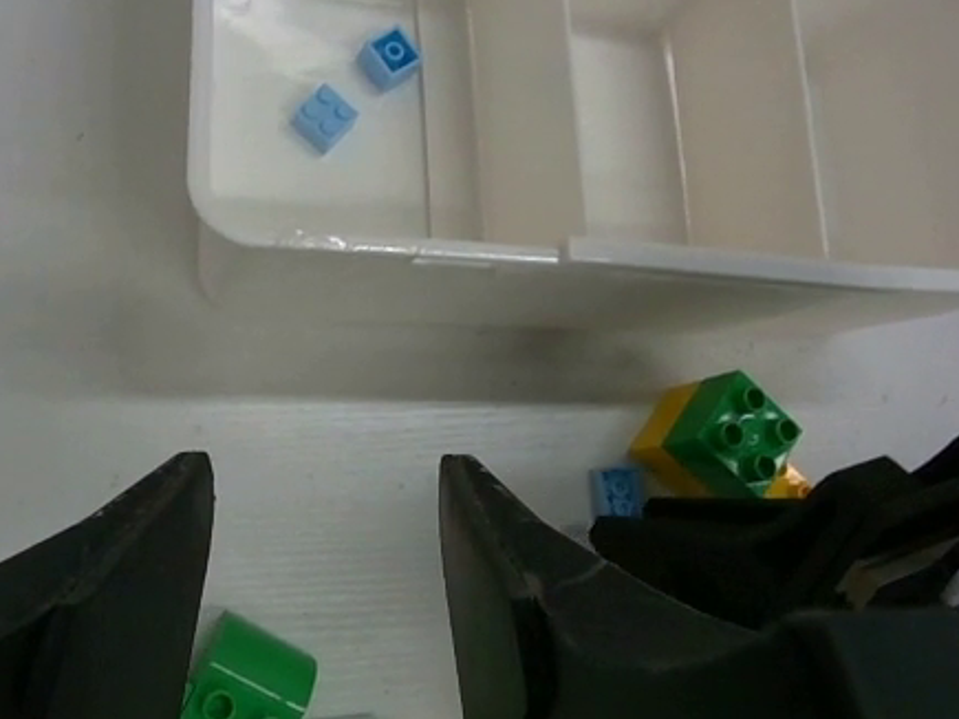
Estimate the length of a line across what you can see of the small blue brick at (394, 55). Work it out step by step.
Physical span ≈ 2.0 cm
Opposite edges: (367, 74), (411, 44)
Apparent span = √((411 - 367)² + (74 - 44)²) = 53 px
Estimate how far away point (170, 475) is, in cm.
13.0
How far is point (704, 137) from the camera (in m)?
0.32
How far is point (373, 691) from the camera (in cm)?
26.9
